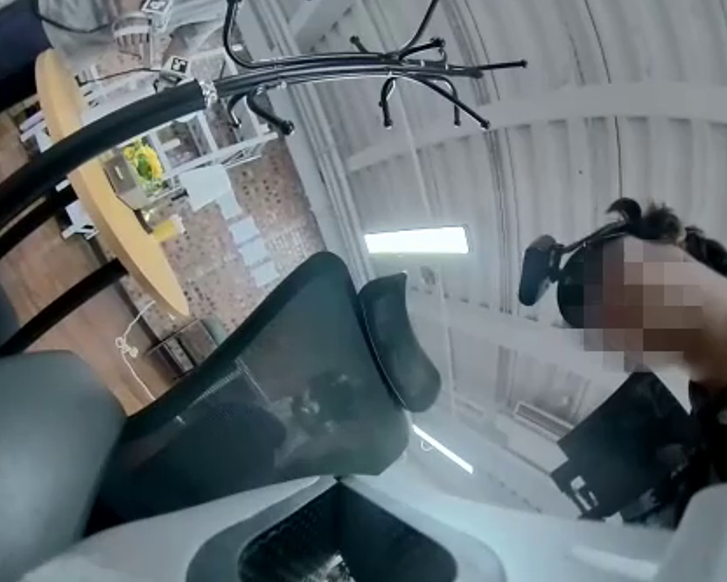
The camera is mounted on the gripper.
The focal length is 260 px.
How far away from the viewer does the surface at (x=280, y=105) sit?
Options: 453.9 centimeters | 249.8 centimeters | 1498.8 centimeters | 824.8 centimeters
249.8 centimeters

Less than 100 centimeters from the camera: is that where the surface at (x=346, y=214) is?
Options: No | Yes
No

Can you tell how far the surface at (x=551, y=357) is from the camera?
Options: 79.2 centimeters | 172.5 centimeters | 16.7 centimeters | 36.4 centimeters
172.5 centimeters

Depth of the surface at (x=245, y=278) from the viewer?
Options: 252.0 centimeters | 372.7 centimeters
252.0 centimeters

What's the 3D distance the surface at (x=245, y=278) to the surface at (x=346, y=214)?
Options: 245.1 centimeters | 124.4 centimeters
124.4 centimeters

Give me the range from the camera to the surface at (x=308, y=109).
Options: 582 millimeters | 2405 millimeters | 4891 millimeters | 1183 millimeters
2405 millimeters

